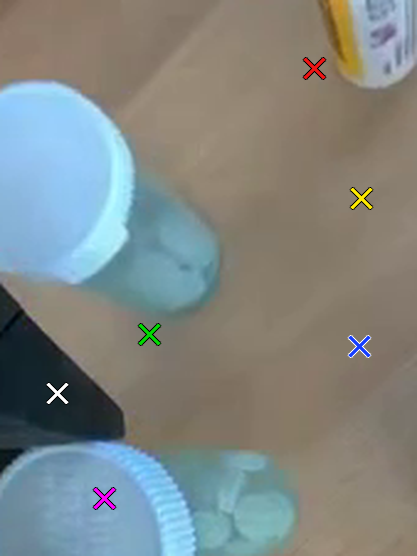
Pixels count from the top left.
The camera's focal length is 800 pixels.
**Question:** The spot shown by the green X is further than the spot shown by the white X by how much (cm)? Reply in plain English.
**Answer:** Just about 9.0 centimetres.

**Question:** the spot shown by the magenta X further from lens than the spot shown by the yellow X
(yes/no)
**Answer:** no

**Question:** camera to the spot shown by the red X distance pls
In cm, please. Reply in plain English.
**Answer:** Looks like 17.2 centimetres.

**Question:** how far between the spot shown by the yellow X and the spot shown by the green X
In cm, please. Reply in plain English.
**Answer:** My estimate is 5.2 centimetres.

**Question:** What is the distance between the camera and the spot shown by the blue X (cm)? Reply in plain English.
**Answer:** About 16.1 centimetres.

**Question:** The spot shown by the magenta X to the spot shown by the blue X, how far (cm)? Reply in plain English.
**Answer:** I'd say 8.3 centimetres.

